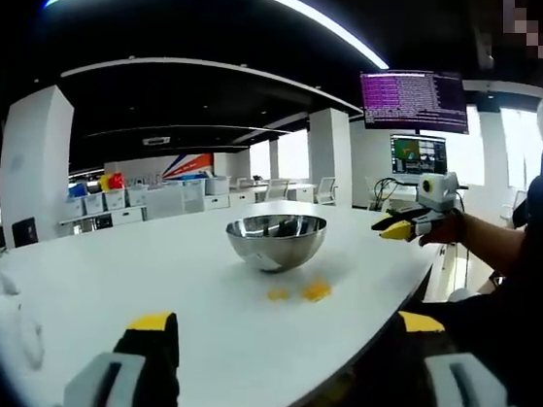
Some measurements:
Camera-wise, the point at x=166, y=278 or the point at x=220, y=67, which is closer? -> The point at x=166, y=278.
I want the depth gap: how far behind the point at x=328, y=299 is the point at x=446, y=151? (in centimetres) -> 53.9 cm.
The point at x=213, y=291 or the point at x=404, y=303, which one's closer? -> The point at x=404, y=303.
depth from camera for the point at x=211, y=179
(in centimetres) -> 268.7 cm.
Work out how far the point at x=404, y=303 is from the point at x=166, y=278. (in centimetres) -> 43.9 cm.
